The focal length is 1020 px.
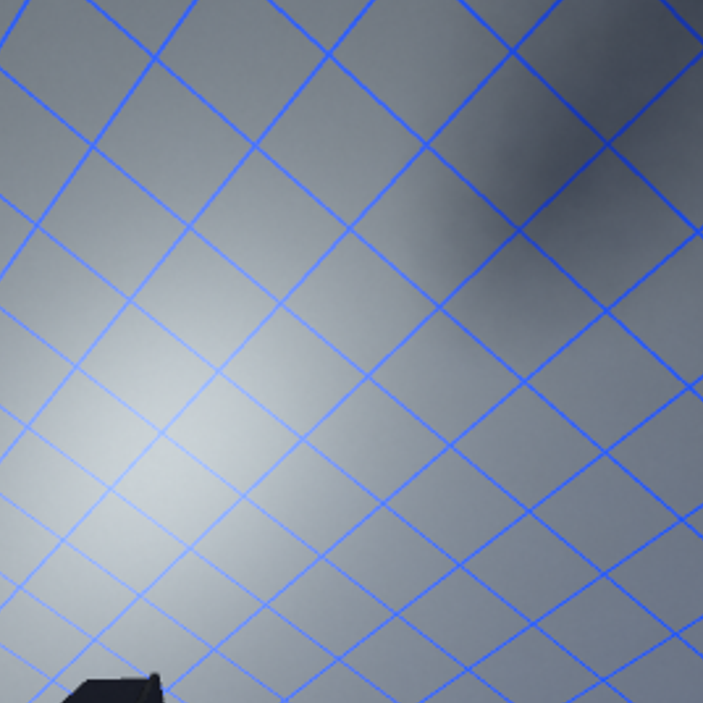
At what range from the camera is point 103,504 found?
152mm

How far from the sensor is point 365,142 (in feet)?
0.377

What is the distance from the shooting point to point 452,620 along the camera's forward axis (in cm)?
14.6

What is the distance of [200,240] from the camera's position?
127 mm

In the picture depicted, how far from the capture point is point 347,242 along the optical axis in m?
0.121

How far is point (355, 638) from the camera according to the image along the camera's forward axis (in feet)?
0.501

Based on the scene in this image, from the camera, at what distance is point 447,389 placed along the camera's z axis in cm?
12.8

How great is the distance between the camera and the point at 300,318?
12.8 cm
